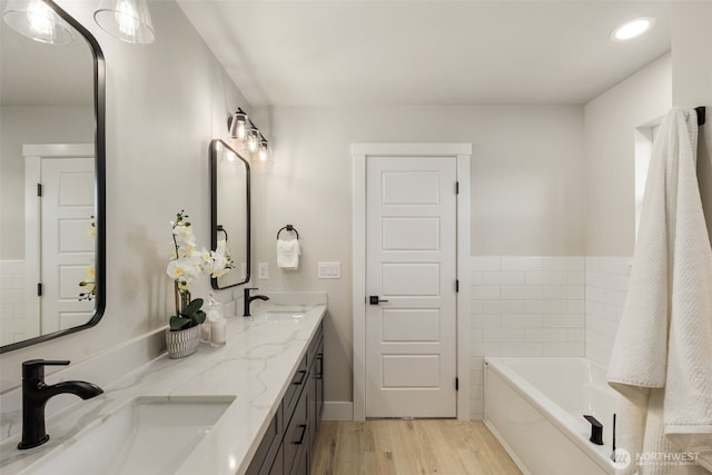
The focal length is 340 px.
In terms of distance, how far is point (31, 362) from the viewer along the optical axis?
0.77 m

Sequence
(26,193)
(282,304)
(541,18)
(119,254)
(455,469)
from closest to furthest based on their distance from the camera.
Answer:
(26,193) < (119,254) < (541,18) < (455,469) < (282,304)

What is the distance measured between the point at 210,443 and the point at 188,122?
4.90 feet

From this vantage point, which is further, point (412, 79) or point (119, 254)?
point (412, 79)

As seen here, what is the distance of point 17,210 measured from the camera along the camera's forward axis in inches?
32.1

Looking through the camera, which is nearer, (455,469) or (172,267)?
(172,267)

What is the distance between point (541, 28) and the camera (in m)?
1.79

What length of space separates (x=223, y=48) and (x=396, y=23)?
3.28ft

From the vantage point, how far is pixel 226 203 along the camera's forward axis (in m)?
2.15

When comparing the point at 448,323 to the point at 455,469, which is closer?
the point at 455,469

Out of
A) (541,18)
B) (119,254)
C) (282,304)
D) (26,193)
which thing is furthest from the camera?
(282,304)

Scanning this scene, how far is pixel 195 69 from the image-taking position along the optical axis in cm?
178

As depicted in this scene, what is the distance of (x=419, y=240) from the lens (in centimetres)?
273

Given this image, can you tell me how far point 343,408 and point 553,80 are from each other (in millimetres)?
2897

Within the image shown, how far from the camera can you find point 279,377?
1162 mm

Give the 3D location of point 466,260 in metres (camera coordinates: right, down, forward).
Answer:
(0.88, 0.19, 2.71)

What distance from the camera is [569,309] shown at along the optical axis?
275 centimetres

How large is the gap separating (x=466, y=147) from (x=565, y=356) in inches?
73.3

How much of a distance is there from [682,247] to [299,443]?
156cm

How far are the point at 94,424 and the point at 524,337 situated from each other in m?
2.79

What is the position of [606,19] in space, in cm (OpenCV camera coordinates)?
(127, -111, 172)

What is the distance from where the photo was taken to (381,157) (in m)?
2.74

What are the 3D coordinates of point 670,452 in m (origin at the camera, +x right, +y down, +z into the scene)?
(0.84, 0.57, 0.91)
